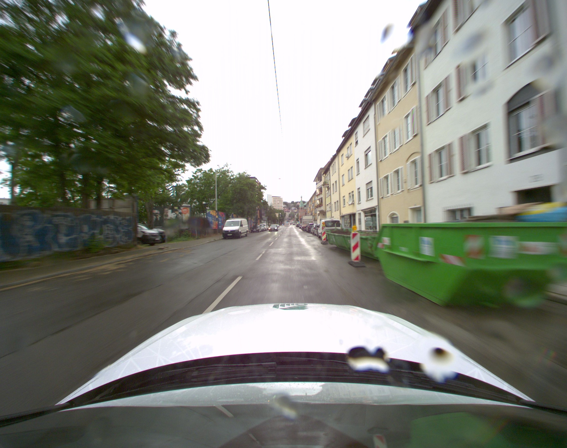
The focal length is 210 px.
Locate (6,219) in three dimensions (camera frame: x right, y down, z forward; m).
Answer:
(-10.34, -0.10, 7.81)

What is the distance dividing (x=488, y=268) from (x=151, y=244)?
20.4m

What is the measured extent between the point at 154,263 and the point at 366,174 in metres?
20.1

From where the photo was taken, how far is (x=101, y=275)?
6456 mm

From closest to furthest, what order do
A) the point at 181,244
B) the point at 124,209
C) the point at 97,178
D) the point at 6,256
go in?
the point at 6,256, the point at 97,178, the point at 124,209, the point at 181,244

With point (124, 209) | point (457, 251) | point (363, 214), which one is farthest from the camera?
point (363, 214)

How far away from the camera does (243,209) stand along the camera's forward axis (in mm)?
41860

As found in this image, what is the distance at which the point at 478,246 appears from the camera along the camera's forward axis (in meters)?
3.24

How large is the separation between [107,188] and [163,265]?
23.9 ft

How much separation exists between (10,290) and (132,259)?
4.68 meters

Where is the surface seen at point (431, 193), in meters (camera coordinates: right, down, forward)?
(8.09, -1.65, 11.92)

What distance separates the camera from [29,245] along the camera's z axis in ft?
27.9

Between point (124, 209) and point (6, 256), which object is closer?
point (6, 256)

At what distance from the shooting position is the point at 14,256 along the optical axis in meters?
8.00

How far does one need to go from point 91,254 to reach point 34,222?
2.61m

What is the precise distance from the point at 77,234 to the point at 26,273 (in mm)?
4745

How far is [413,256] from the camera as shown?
448 centimetres

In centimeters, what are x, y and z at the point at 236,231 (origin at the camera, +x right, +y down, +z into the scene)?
(-585, 101, 2419)

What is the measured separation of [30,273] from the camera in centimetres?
649

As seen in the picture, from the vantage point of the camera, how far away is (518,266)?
3.37m

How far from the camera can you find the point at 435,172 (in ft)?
37.9

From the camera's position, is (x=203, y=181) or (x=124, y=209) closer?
(x=124, y=209)

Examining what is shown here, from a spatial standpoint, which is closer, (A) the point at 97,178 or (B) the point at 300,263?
(B) the point at 300,263
